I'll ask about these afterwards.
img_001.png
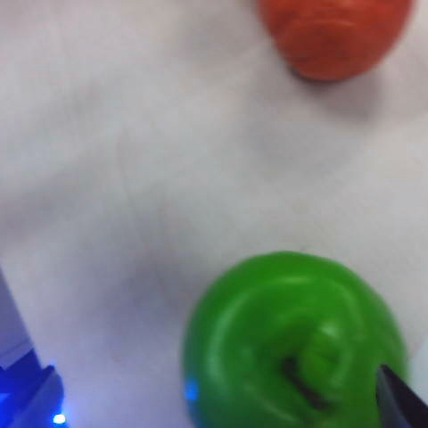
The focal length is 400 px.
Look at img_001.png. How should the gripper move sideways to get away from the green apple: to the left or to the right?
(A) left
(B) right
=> A
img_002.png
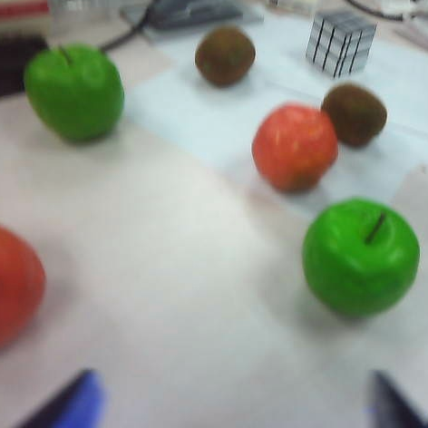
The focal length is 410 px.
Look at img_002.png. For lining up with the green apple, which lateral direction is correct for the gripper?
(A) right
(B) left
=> A
